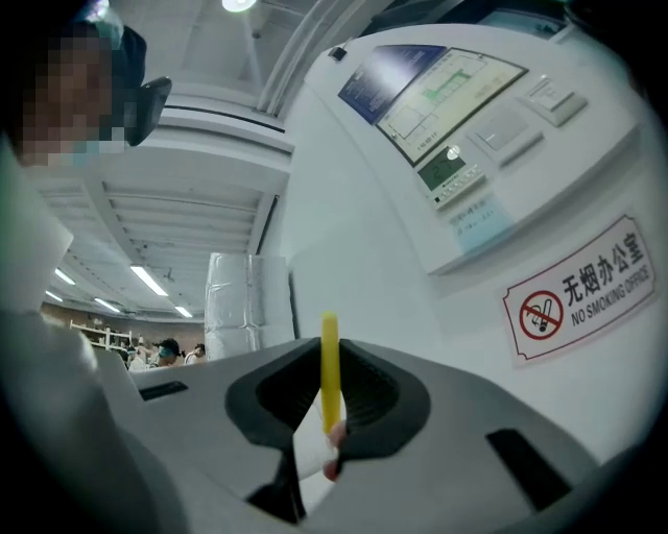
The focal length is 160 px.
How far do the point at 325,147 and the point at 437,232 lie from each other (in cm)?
70.9

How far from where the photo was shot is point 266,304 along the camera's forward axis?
643mm

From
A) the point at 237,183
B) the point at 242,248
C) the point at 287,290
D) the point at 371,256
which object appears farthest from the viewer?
the point at 242,248

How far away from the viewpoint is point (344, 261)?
0.463 m

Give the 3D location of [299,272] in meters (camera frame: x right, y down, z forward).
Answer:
(-0.170, 0.037, 0.731)

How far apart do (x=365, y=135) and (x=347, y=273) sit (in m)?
0.399

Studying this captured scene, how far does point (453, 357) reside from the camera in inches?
7.98

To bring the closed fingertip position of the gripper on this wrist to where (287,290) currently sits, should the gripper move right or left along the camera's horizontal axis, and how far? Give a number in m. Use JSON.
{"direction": "left", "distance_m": 0.219}

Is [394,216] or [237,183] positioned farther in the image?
[237,183]

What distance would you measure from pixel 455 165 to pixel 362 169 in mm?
304

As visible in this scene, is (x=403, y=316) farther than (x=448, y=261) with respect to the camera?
Yes

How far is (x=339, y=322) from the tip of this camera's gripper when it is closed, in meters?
0.367

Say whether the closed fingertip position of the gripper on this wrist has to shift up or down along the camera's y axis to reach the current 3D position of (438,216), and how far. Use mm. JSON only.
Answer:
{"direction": "up", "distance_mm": 126}

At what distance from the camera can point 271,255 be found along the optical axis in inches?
49.68

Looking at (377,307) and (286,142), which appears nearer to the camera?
(377,307)

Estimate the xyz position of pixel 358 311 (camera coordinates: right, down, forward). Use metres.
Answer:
(0.061, 0.121, 0.398)

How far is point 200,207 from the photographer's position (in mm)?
1376

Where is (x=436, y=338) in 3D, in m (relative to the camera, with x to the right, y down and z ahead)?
(0.178, 0.129, 0.234)

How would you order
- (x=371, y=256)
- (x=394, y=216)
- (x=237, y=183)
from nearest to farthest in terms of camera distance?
(x=394, y=216) → (x=371, y=256) → (x=237, y=183)

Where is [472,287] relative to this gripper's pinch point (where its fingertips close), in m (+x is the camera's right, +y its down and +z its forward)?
(0.220, -0.018, 0.092)

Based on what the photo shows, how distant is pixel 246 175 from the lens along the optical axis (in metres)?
0.984

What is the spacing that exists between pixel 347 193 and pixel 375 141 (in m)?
0.183

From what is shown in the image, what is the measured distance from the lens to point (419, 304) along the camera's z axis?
10.68 inches

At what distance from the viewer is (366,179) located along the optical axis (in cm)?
41.0

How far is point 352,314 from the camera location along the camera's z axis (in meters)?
0.414

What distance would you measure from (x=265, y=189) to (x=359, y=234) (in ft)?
3.548

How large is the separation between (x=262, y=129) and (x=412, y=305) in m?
1.577
